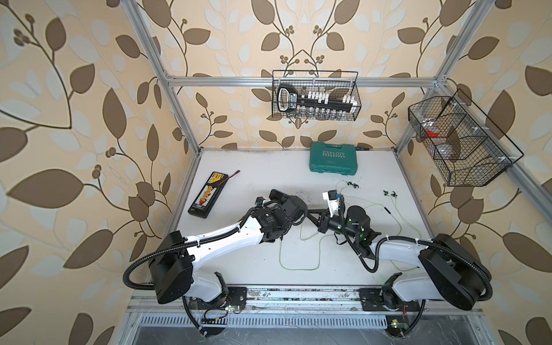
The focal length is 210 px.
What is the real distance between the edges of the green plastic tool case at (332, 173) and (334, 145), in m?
0.179
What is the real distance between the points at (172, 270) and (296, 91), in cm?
71.9
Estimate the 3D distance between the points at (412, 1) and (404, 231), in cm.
87.7
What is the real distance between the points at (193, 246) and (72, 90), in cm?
52.5
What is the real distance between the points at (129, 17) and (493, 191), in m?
1.386
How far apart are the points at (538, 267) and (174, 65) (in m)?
1.413
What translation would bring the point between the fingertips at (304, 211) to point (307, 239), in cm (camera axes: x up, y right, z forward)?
-13.5, 2.2, 9.2
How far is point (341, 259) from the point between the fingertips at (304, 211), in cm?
25.1
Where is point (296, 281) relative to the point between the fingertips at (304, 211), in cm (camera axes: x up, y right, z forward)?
-25.9, -3.0, -1.1
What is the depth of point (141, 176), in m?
0.813
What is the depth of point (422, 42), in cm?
83.0
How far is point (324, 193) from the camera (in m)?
0.750
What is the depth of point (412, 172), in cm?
117.0
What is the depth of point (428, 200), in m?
1.022
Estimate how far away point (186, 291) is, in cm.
45.7
